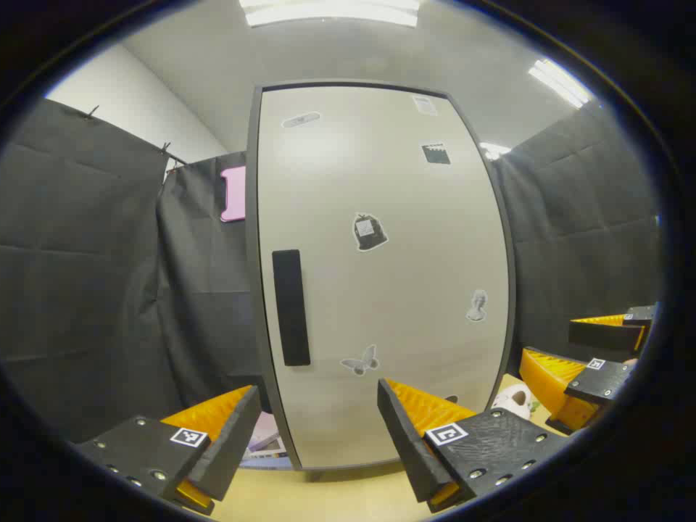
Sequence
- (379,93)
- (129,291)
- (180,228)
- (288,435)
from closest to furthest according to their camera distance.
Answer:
(288,435) < (379,93) < (129,291) < (180,228)

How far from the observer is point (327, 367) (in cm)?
27.4

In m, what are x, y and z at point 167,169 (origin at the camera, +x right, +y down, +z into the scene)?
(-1.059, -0.651, 0.984)

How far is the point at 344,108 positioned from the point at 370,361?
0.441 metres

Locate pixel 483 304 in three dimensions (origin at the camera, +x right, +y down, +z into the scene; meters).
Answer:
(0.212, 0.073, 0.311)

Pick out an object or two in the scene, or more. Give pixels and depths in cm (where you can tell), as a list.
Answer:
- cabinet door (383, 275): 29.1 cm
- table (315, 497)

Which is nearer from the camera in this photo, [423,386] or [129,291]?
[423,386]

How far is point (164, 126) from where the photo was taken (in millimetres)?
1182

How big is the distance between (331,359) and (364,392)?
8.0 centimetres

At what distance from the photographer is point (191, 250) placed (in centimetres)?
87.4

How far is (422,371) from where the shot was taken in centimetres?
29.0

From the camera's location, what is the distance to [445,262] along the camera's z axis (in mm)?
305

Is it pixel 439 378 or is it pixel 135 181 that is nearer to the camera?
pixel 439 378

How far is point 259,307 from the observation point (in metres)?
0.273

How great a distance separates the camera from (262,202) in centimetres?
28.0

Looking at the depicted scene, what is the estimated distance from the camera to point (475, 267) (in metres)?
0.312

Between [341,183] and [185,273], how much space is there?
905 mm

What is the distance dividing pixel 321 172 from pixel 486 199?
0.273 metres
